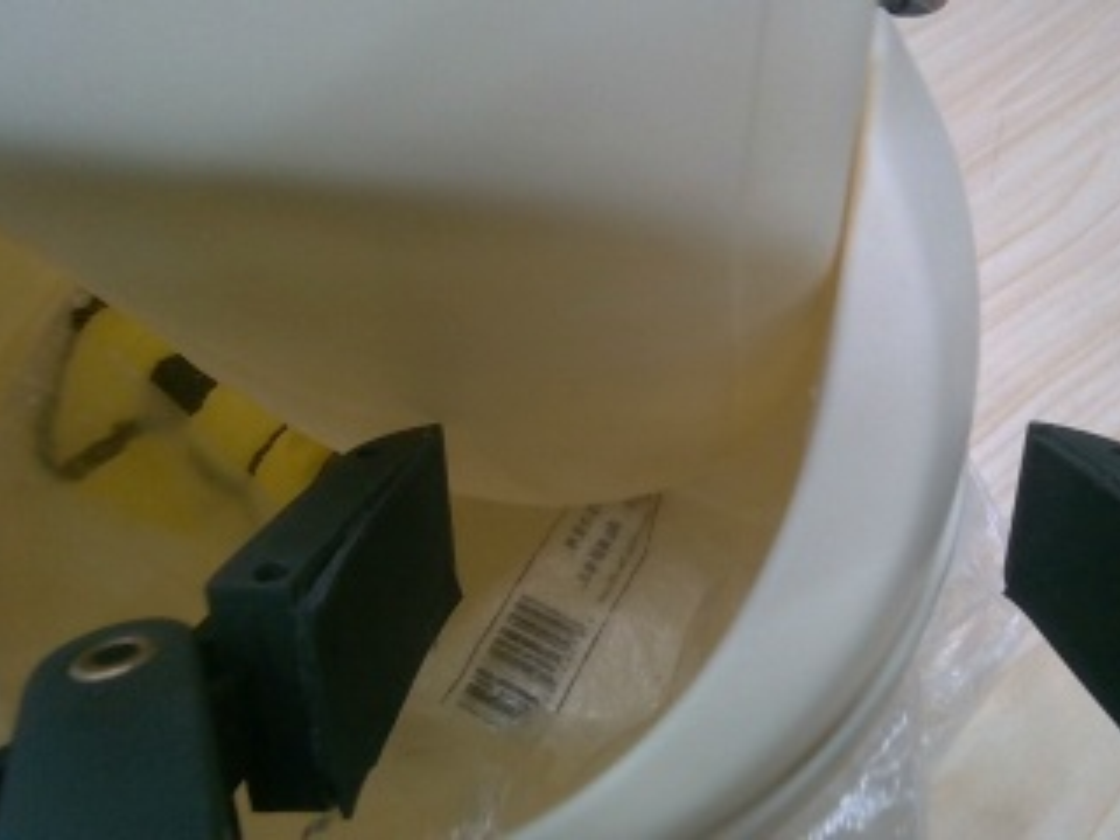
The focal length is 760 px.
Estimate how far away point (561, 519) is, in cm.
22.9
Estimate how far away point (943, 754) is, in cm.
19.9
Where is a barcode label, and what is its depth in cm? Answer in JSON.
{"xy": [516, 677], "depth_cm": 20.5}
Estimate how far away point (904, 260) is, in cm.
6.2
